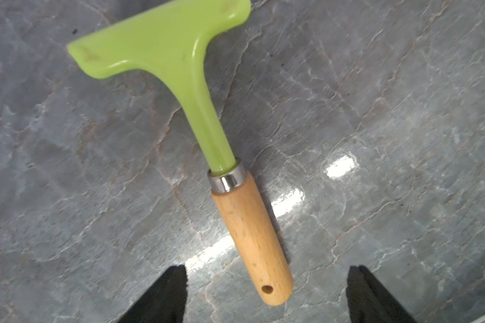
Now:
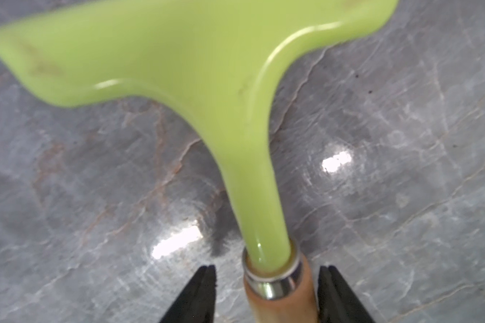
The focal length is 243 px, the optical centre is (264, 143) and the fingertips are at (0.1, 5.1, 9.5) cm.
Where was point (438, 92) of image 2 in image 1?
[327, 59]
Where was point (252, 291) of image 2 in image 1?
[214, 193]
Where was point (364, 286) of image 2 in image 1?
[310, 209]
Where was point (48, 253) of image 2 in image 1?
[87, 202]
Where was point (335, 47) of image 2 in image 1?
[254, 40]
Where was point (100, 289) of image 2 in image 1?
[122, 227]
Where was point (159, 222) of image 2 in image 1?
[158, 170]
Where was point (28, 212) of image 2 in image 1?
[74, 172]
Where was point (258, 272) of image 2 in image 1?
[213, 174]
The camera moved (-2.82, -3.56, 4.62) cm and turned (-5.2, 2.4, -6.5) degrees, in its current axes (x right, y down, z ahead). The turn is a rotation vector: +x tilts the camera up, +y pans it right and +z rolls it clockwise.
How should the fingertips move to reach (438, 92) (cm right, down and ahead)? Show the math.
In image 1: (327, 59)
Lens distortion: small
Corrected for the turn = (327, 59) rotated by (5.2, -2.4, 6.5) degrees = (329, 42)
Disparity in x = 329 - 438 = -109 px
Pixels from centre = 329 - 264 = 65 px
Depth = (focal length × move right - pixels from centre × move ahead) / disparity = (243 × (-2.82) - 65 × 4.62) / (-109) = (-685.26 - 300.3) / (-109) = -985.56 / (-109) = 9.0 cm
Right of the camera = (x - centre x) × depth / focal length = (438 - 264) × 9.0 / 243 = 6.4 cm
Down from the camera = (y - centre y) × depth / focal length = (92 - 143) × 9.0 / 243 = -1.9 cm
Offset = (right, down, depth) - fingertips = (6.4, -1.9, 9.0) - (0.1, 5.1, 9.5) = (6.3, -7.0, -0.5) cm
Between the fingers? no
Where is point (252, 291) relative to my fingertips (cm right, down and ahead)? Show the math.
In image 1: (214, 193)
Lens distortion: small
Corrected for the turn = (214, 193) rotated by (5.2, -2.4, 6.5) degrees = (200, 164)
Disparity in y = 164 - 291 = -127 px
Pixels from centre = 164 - 143 = 21 px
Depth = (focal length × move down - pixels from centre × move ahead) / disparity = (243 × (-3.56) - 21 × 4.62) / (-127) = (-865.08 - 97.02) / (-127) = -962.1 / (-127) = 7.6 cm
Right of the camera ≈ -0.4 cm
Down from the camera ≈ 4.3 cm
Offset = (right, down, depth) - fingertips = (-0.4, 4.3, 7.6) - (0.1, 5.1, 9.5) = (-0.5, -0.8, -1.9) cm
Between the fingers? maybe
